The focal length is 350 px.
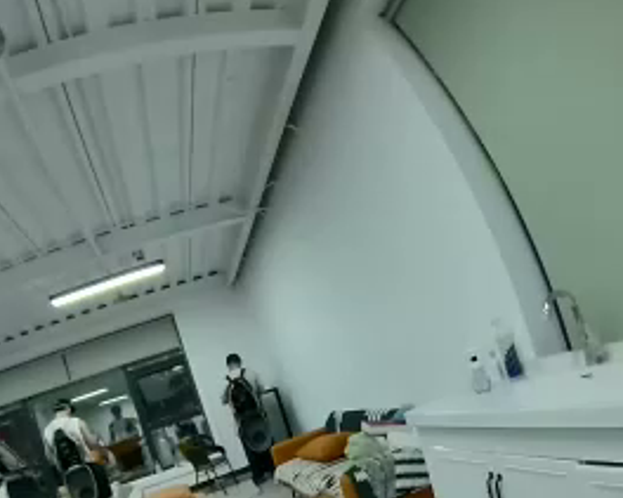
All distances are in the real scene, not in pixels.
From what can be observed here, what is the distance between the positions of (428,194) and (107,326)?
152.54 inches

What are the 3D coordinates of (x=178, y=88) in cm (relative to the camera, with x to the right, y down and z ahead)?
(-76.7, -102.1, 215.0)

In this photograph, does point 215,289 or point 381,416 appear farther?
point 215,289

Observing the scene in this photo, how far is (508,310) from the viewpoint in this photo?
53.16 inches

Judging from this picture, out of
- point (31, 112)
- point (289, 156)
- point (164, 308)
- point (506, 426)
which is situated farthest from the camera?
point (164, 308)

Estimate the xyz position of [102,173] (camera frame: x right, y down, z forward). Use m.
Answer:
(-1.478, -0.633, 2.431)

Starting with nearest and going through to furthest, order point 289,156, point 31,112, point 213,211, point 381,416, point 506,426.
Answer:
1. point 506,426
2. point 31,112
3. point 381,416
4. point 289,156
5. point 213,211

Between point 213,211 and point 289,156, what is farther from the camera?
point 213,211

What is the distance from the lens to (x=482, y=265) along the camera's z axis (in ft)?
4.77

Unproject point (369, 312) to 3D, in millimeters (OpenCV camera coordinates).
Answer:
(376, 394, 2288)

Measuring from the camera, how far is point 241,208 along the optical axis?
142.40 inches

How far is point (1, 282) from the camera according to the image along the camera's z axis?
8.481 ft

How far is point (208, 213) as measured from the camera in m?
3.48

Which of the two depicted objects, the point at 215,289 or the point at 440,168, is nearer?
the point at 440,168

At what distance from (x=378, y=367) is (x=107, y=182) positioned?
239.2cm

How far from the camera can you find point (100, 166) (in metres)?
2.36

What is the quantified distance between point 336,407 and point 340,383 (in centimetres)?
33.4

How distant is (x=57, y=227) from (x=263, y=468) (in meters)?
3.13

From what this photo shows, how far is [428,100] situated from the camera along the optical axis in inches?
64.30

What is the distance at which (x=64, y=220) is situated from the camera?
2626 millimetres

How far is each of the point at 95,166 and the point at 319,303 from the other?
1.99 m

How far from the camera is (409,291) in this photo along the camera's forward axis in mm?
1900

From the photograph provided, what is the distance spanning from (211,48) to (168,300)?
10.596 feet
